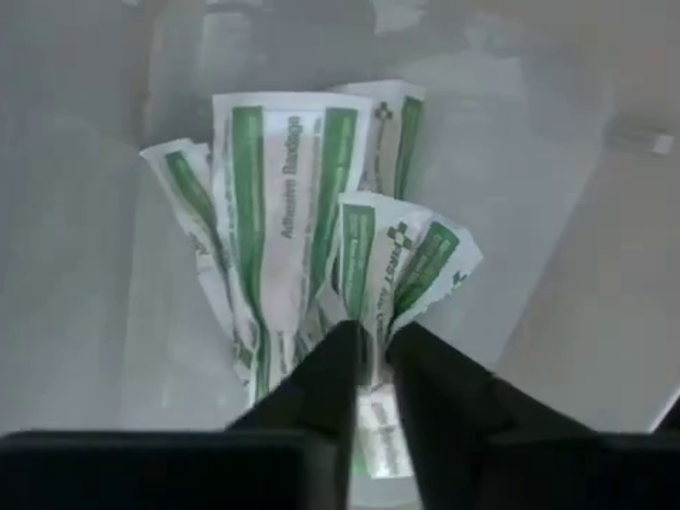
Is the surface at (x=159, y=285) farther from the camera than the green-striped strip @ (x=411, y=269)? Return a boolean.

True

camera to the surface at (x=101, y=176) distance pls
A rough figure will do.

About 124 millimetres

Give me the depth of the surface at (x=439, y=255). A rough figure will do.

About 105 millimetres

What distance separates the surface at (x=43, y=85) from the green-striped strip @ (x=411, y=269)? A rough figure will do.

About 103 millimetres

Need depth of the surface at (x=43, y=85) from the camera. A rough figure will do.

About 114 millimetres

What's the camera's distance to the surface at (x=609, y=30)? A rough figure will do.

About 117 millimetres

